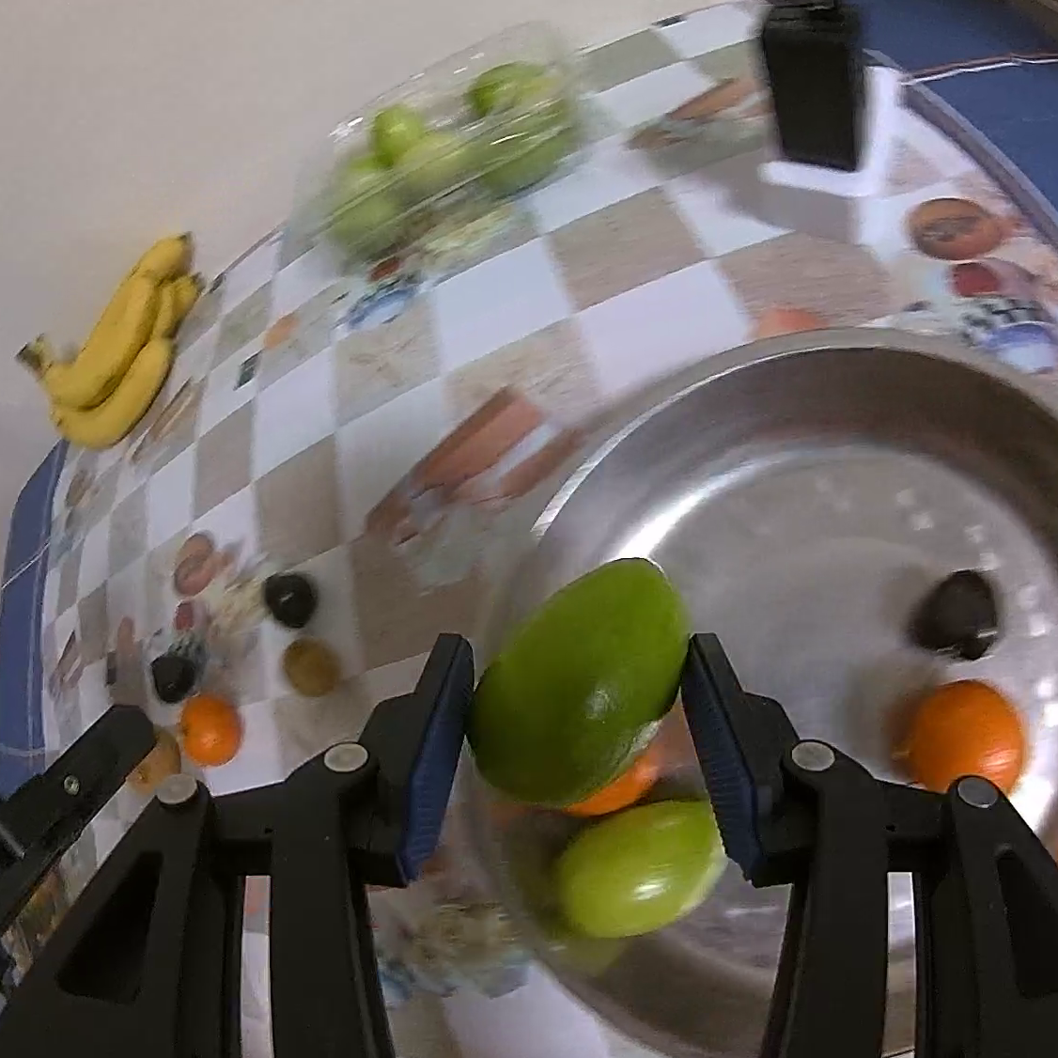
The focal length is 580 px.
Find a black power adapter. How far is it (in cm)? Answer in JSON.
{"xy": [816, 90], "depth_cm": 15.5}
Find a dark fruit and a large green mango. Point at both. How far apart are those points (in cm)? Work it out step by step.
Dark fruit: at (956, 613), depth ≈ 13.7 cm
Large green mango: at (580, 694), depth ≈ 10.0 cm
Gap in the image plane ≈ 10.9 cm
Depth gap = 13.7 - 10.0 = 3.7 cm
Total distance = √(gap in the image plane² + depth gap²) = √(10.9² + 3.7²) = 11.5 cm
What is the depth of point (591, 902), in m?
0.13
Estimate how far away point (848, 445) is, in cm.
18.0
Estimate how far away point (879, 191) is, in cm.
19.2
